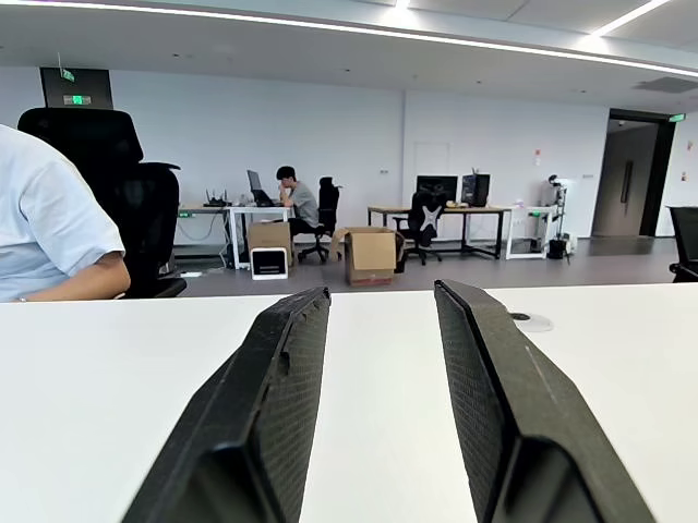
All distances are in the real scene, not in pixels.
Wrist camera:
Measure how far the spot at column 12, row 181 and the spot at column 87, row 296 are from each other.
30.2 centimetres.
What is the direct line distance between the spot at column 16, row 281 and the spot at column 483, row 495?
107.4 centimetres.
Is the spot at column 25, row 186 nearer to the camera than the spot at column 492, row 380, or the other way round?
The spot at column 492, row 380.
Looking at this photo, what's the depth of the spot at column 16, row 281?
75.4 centimetres.
